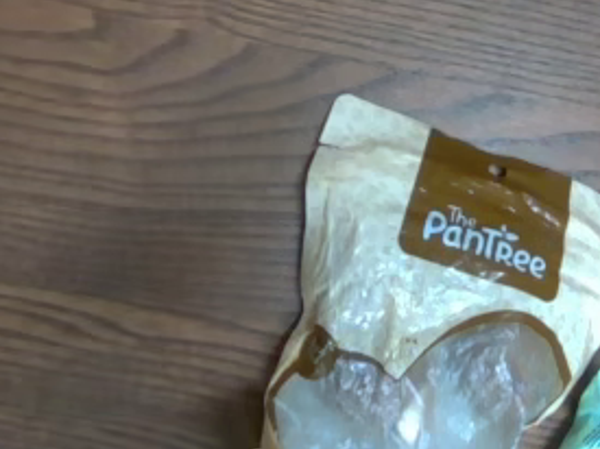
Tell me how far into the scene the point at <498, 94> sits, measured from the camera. The depth is 0.315 m.
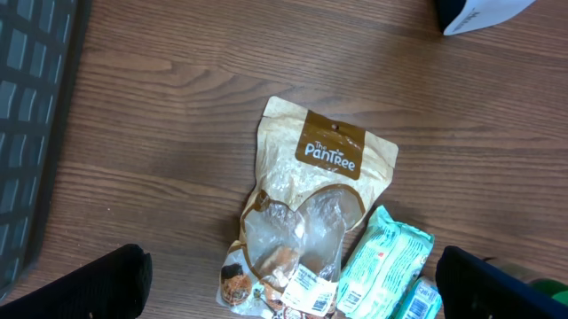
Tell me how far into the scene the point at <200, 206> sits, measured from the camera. The depth is 0.309 m.
